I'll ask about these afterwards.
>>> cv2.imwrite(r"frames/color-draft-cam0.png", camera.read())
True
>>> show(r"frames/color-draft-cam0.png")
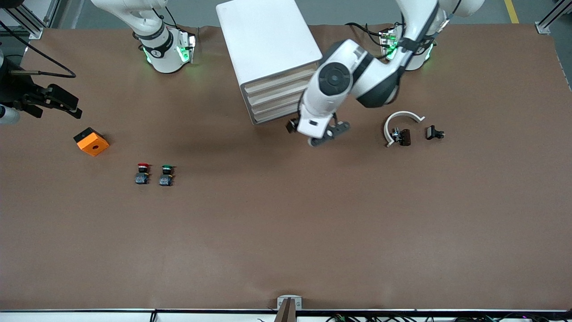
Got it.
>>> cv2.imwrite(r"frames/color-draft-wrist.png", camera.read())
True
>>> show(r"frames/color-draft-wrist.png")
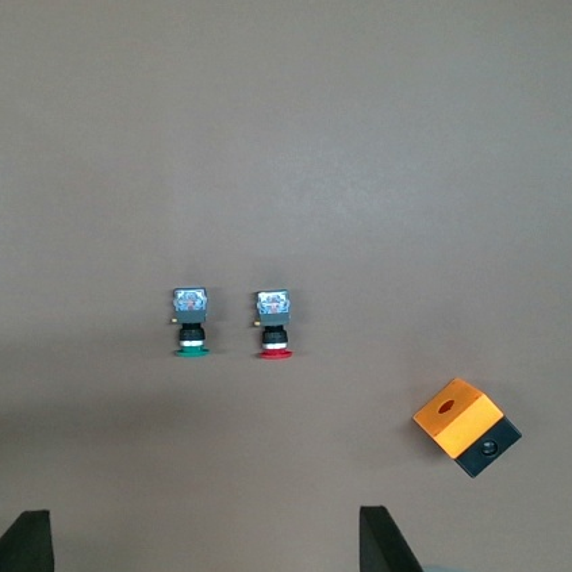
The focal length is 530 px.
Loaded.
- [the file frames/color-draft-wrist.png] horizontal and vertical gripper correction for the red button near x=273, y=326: right 5.2 centimetres, then up 1.0 centimetres
